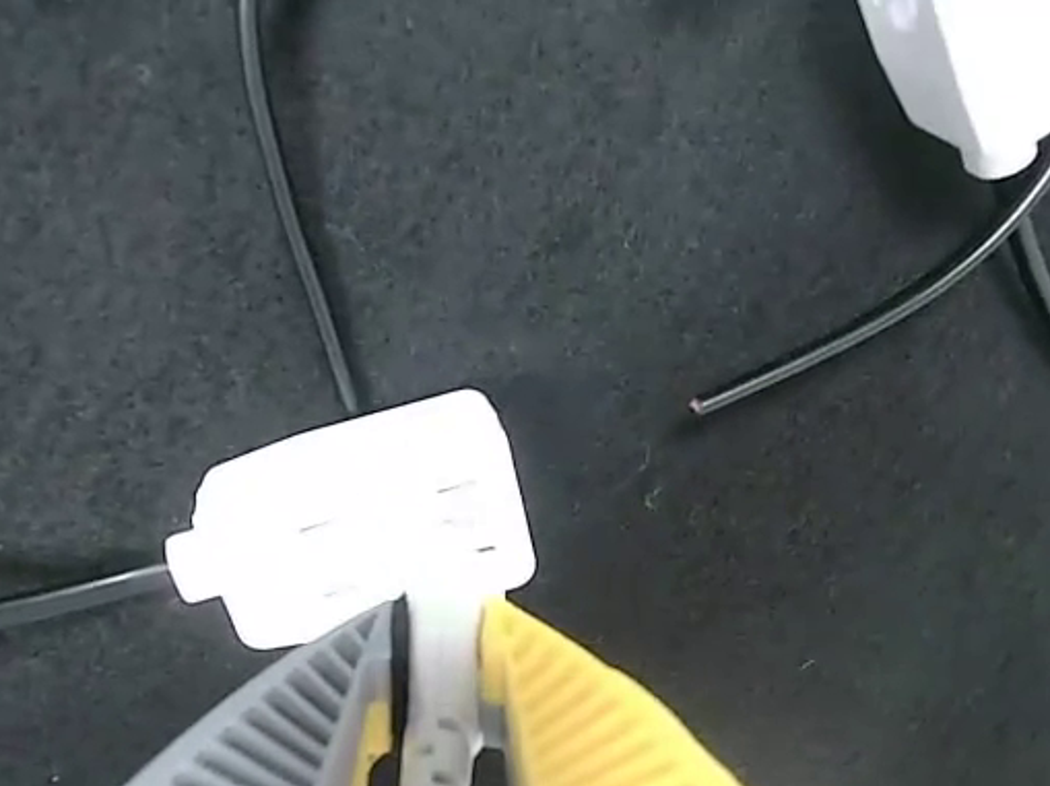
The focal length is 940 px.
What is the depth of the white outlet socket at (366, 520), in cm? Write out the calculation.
True size ≈ 6.0 cm
Opposite edges: (170, 573), (516, 480)
Size in the image = √((516 − 170)² + (573 − 480)²) = 358 px
Distance = focal length × true size / size in the image = 940 × 6.0 / 358 = 15.8 cm
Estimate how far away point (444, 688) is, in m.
0.128
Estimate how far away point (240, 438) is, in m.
0.161
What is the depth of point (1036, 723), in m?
0.231
